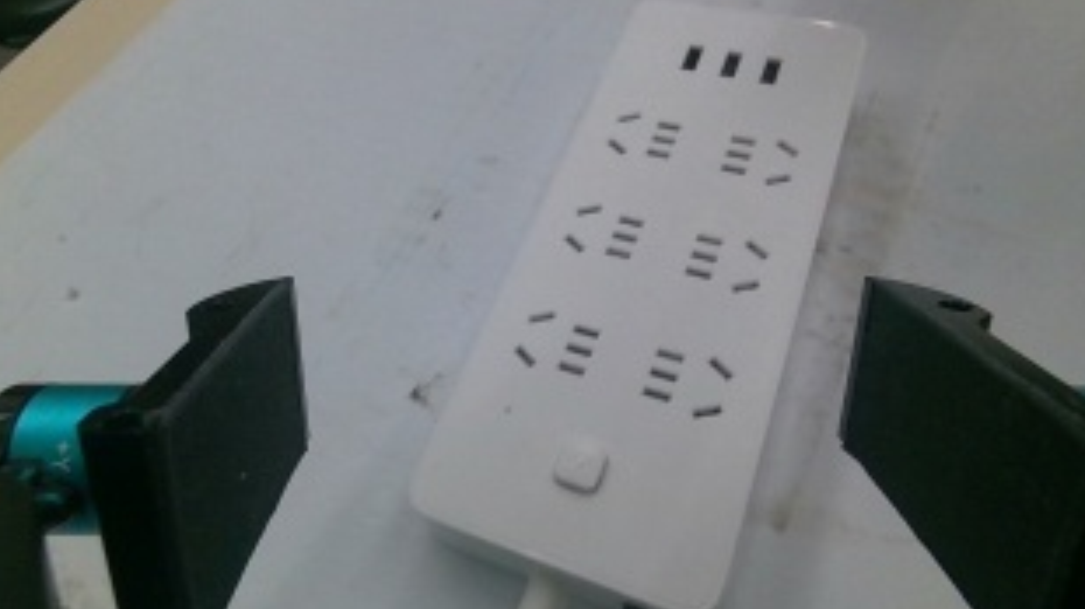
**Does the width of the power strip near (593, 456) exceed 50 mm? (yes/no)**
yes

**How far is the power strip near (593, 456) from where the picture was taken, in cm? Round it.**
20 cm

